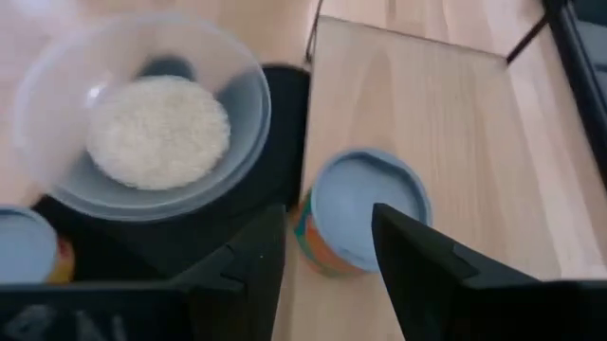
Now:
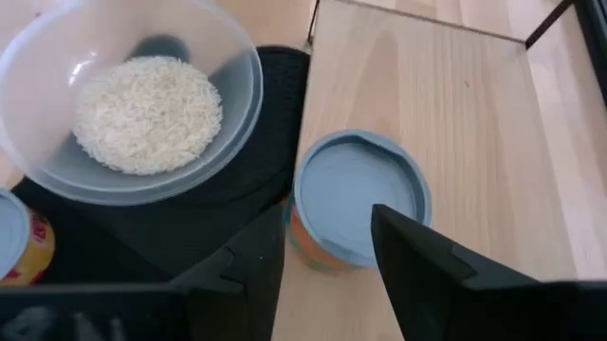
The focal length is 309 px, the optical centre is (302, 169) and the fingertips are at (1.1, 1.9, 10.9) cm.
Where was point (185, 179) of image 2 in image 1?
[200, 195]
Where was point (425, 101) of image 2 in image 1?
[418, 115]
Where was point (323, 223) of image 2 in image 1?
[338, 234]
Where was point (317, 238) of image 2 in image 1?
[334, 248]
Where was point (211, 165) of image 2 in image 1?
[226, 180]
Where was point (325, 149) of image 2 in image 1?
[336, 166]
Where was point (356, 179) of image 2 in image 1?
[363, 193]
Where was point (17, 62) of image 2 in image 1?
[37, 88]
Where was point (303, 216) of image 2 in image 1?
[321, 228]
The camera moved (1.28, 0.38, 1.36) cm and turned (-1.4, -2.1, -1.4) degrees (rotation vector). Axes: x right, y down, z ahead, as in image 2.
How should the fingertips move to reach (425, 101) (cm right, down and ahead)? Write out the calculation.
Match in image 1: (418, 115)
Lens distortion: small
With the camera's turn undone = (418, 115) rotated by (1.4, 2.1, 1.4) degrees = (433, 109)
Parallax in x = 433 - 425 = 8 px, too small to triangulate
Depth by eye ~ 24.2 cm
Right of the camera = (x - centre x) * depth / focal length = (425 - 302) * 24.2 / 309 = 9.6 cm
Down from the camera = (y - centre y) * depth / focal length = (101 - 169) * 24.2 / 309 = -5.3 cm
Offset = (right, down, depth) - fingertips = (9.6, -5.3, 24.2) - (1.1, 1.9, 10.9) = (8.5, -7.2, 13.3) cm
Is that point where the fingertips would close? no
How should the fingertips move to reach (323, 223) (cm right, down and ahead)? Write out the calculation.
Match in image 1: (338, 234)
Lens distortion: small
With the camera's turn undone = (338, 234) rotated by (1.4, 2.1, 1.4) degrees = (348, 227)
Parallax in x = 348 - 323 = 25 px
Pixels from centre = 348 - 302 = 46 px
Depth = (focal length * move right - pixels from centre * move ahead) / parallax = (309 * 1.28 - 46 * 1.36) / 25 = (395.52 - 62.56) / 25 = 332.96 / 25 = 13.3 cm
Right of the camera = (x - centre x) * depth / focal length = (323 - 302) * 13.3 / 309 = 0.9 cm
Down from the camera = (y - centre y) * depth / focal length = (223 - 169) * 13.3 / 309 = 2.3 cm
Offset = (right, down, depth) - fingertips = (0.9, 2.3, 13.3) - (1.1, 1.9, 10.9) = (-0.2, 0.4, 2.4) cm
Is that point where the fingertips would close? no
